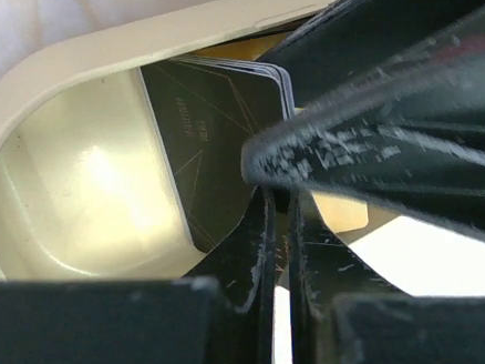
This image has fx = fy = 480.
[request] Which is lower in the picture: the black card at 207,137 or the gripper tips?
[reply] The gripper tips
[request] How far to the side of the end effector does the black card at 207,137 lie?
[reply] Left 1.0 in
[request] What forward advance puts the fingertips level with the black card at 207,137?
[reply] 0.7 in
